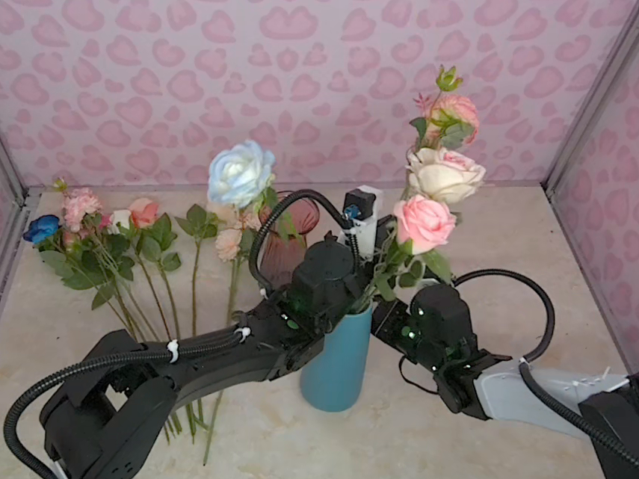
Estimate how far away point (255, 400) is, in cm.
92.3
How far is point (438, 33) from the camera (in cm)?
99.7
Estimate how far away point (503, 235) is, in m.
1.16
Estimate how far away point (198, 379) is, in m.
0.54
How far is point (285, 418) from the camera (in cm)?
90.3
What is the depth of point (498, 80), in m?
1.07
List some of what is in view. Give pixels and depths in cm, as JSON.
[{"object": "pink peony flower stem", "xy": [79, 203], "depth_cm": 104.8}, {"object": "dark blue small flower", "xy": [44, 228], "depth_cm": 107.3}]
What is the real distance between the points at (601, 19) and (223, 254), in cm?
79.0
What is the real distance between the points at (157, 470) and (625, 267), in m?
0.92
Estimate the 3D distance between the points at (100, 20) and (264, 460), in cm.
78.4
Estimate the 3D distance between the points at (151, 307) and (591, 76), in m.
0.94
